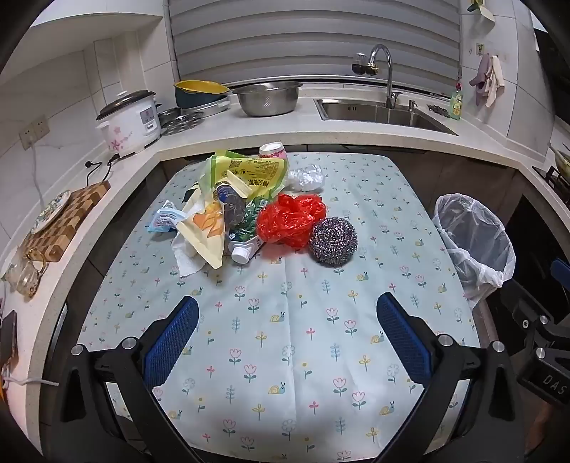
**Question:** camera to the spot at pixel column 309, row 388 longer than camera to the spot at pixel column 217, row 312? Return a boolean.
**Answer:** False

**Question:** What is the distance between the camera and the spot at pixel column 223, row 237 (cm)?
**Answer:** About 29.7 cm.

**Question:** Camera distance of the spot at pixel column 390, row 216 (cm)?
**Answer:** About 39.7 cm.

**Question:** I want to know how far the spot at pixel column 168, row 217 is from the camera. Use cm.
**Answer:** About 37.5 cm.

